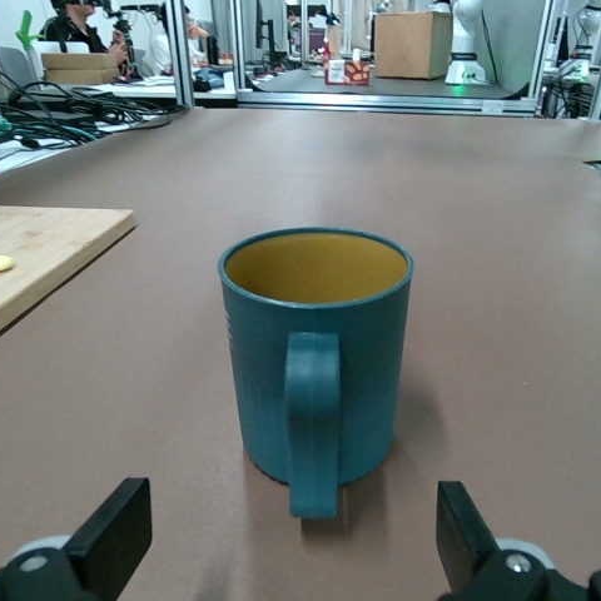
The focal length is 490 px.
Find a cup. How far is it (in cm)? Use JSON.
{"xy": [302, 393], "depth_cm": 15.7}
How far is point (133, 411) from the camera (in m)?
0.257
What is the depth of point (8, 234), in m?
0.444
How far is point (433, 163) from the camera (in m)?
0.821
